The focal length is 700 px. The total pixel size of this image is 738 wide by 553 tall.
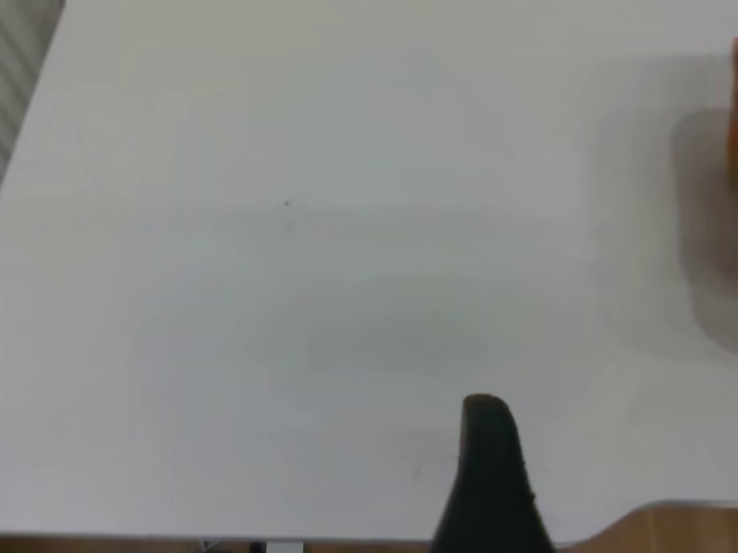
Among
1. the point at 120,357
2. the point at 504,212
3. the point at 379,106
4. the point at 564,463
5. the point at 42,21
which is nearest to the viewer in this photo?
the point at 564,463

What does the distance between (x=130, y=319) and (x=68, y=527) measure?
0.433 feet

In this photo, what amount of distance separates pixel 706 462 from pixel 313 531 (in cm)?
23.4

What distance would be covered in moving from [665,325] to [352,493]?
228mm

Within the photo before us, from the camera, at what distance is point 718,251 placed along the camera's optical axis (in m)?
0.486

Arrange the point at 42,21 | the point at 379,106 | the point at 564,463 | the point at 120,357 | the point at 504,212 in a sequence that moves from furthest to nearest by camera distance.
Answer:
the point at 42,21 > the point at 379,106 > the point at 504,212 > the point at 120,357 > the point at 564,463

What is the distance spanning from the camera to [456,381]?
44.6 cm

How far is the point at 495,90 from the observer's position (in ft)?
1.829

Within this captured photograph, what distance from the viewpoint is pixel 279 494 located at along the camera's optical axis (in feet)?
1.370

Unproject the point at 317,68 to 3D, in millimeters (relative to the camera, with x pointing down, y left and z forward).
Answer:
(-174, 48, 570)

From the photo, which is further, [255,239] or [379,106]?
[379,106]

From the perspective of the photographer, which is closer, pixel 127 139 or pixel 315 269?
pixel 315 269

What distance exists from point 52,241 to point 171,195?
87 millimetres

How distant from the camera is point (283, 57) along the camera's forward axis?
1.890 ft

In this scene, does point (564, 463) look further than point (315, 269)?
No

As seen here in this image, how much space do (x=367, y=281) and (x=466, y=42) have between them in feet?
0.772

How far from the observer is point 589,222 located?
1.638 feet

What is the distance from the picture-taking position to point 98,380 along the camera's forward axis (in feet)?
1.485

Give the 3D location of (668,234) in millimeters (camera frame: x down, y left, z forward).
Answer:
(-35, -202, 493)

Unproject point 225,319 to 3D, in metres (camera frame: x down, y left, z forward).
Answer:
(0.023, 0.101, 0.470)

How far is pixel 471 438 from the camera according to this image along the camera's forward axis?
11.0 cm

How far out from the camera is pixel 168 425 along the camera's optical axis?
43.8cm

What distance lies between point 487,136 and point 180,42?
0.264 m
